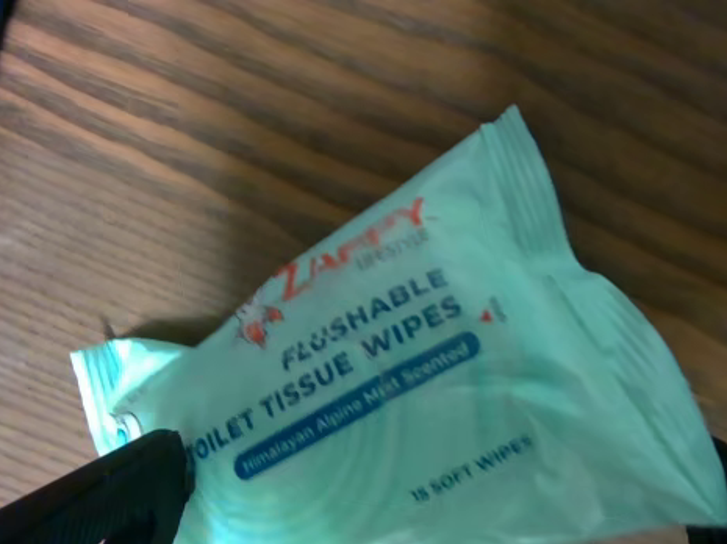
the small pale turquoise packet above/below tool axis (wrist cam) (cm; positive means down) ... -1.4
